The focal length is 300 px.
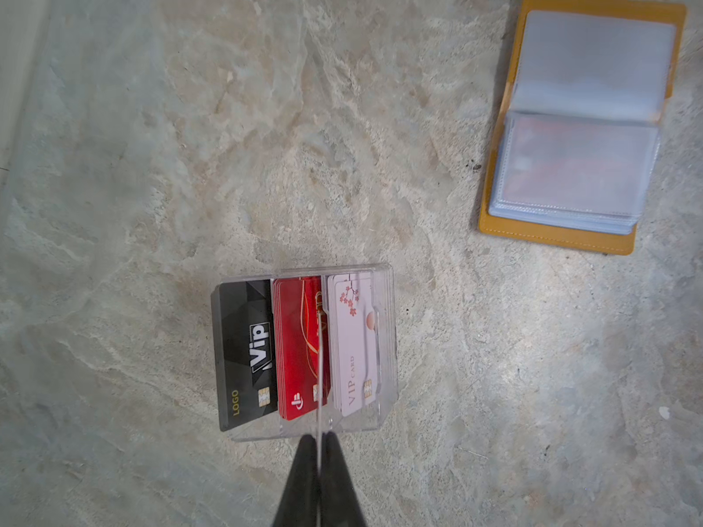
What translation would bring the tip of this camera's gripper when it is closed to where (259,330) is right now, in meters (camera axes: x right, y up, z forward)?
(-0.051, 0.014, 0.100)

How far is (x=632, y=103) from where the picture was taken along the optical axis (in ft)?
0.766

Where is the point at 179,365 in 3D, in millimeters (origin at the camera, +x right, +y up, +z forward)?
(-157, -87, 246)

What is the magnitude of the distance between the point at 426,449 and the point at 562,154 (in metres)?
0.231

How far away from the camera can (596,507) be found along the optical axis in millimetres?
242

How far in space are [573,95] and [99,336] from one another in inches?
16.80

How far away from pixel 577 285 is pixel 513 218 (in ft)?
0.225

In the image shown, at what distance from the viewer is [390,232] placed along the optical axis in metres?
0.244

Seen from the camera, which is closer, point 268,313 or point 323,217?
point 268,313

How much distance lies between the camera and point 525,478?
24.2 centimetres

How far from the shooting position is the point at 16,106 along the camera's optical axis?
25.5cm

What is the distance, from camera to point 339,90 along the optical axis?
0.802ft

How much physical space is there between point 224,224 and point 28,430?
0.283 metres

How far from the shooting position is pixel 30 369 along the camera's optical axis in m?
0.249

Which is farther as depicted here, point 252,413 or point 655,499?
point 655,499

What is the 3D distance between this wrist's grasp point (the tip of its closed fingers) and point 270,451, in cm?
19.3

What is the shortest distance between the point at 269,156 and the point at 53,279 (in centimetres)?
23.6

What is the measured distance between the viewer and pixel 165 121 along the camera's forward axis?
9.71 inches

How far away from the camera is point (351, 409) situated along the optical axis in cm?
20.0

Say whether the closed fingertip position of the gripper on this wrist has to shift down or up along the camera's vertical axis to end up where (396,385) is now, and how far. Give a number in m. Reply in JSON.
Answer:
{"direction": "down", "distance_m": 0.037}

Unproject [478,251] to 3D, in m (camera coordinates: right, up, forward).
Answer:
(0.097, 0.007, 0.243)

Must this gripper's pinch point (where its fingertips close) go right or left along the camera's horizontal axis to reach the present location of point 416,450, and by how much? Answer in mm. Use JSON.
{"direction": "right", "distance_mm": 64}

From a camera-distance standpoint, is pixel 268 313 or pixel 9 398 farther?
pixel 9 398

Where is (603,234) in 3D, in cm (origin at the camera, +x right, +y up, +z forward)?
(17.7, 1.8, 23.5)

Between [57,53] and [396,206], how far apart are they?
33.4 cm
